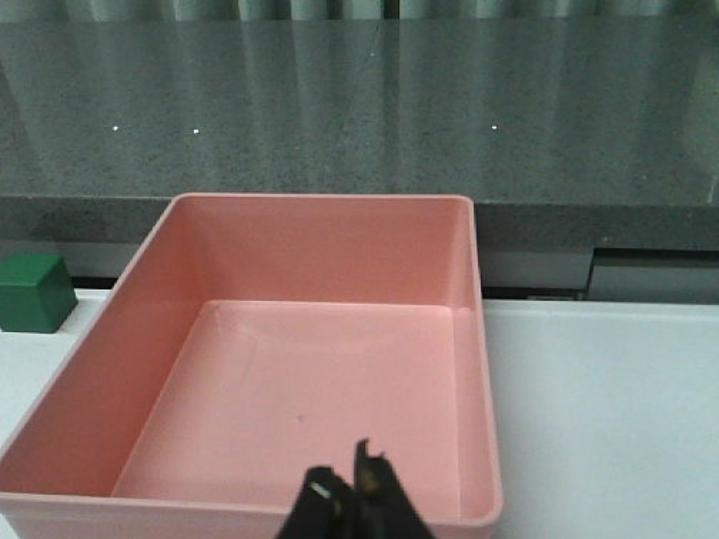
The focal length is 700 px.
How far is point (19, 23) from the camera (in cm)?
103.4
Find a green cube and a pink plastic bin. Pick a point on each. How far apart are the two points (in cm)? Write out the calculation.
Green cube: pixel (30, 293), depth ~ 57.4 cm
Pink plastic bin: pixel (274, 331), depth ~ 57.9 cm
Gap in the image plane ~ 20.0 cm
Depth gap = 57.9 - 57.4 = 0.5 cm
Straight-line distance = sqrt(gap in the image plane**2 + depth gap**2) = sqrt(20.0**2 + 0.5**2) = 20.0 cm
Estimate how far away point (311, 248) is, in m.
0.58
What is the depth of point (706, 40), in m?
0.89
